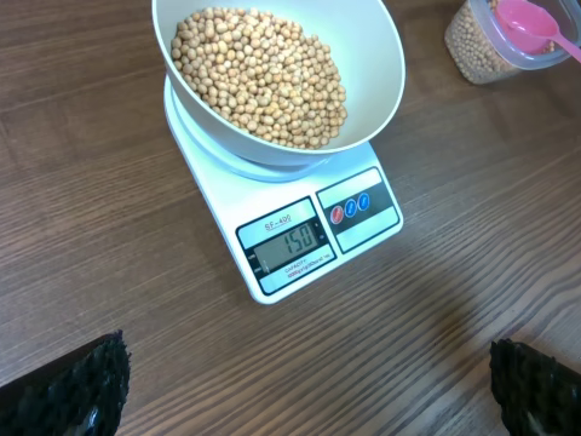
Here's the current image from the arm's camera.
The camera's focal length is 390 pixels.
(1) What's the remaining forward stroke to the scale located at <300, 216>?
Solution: The approach-axis offset between the TCP and the scale located at <300, 216> is 20.6cm.
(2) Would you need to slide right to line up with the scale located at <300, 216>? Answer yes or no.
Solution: no
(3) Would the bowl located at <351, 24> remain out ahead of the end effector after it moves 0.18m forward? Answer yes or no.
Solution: yes
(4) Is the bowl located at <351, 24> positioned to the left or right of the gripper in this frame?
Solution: Relative to my fingers, the bowl located at <351, 24> is on my right.
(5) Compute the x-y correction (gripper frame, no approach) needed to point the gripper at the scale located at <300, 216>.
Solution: Aligning the claw with the scale located at <300, 216> in the gripper's frame takes 1.4cm left and 6.1cm down.
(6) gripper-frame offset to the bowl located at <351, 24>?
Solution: The TCP reaches the bowl located at <351, 24> after a tool-frame translation of 2.5cm right, 7.4cm up and 26.8cm forward.
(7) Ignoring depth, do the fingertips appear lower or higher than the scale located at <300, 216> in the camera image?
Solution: The fingertips are lower in the camera image.
